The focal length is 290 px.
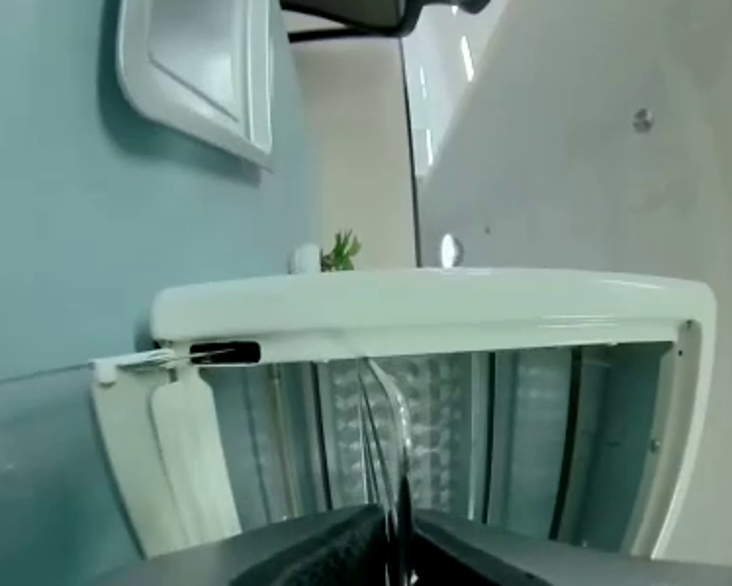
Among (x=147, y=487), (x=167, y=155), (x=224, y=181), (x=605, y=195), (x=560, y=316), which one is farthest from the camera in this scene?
(x=605, y=195)

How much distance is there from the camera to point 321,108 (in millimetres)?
760

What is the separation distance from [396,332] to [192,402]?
7.7cm

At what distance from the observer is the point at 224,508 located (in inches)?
3.70

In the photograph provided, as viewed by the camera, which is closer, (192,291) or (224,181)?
(192,291)

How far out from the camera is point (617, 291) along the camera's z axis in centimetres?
9.4

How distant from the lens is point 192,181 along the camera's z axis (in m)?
0.164

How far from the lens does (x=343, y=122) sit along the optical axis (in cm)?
75.6

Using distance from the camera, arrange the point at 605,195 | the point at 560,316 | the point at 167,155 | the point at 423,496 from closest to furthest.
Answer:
1. the point at 560,316
2. the point at 167,155
3. the point at 423,496
4. the point at 605,195

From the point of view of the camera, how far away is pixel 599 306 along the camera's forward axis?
0.093 m

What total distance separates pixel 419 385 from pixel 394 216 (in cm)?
49.9

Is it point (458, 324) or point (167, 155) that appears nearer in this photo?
point (458, 324)

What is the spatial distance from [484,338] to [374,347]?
38 mm

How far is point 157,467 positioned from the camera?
73 mm

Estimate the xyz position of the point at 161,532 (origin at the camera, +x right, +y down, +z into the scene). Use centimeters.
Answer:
(-7.0, 7.3, 6.6)

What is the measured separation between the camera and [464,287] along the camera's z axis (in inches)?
3.65

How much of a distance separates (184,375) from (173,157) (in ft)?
0.389

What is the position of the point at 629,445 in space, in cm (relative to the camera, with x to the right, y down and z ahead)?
(15.1, 7.9, 11.7)

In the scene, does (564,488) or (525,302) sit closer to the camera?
(525,302)

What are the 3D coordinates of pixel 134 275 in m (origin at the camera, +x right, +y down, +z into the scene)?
(-0.096, -0.011, 0.109)

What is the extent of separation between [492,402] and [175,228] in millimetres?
323

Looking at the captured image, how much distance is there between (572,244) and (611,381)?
3.858 meters

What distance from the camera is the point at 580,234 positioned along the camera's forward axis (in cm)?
302.1
